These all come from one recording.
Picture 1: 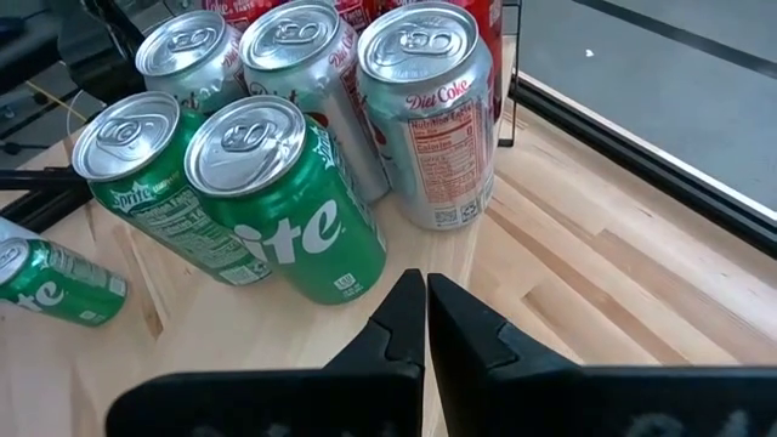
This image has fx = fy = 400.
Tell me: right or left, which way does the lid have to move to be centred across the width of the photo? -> Right
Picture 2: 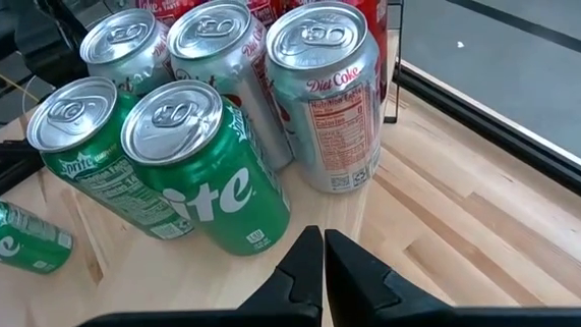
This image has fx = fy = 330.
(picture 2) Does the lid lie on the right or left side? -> Left
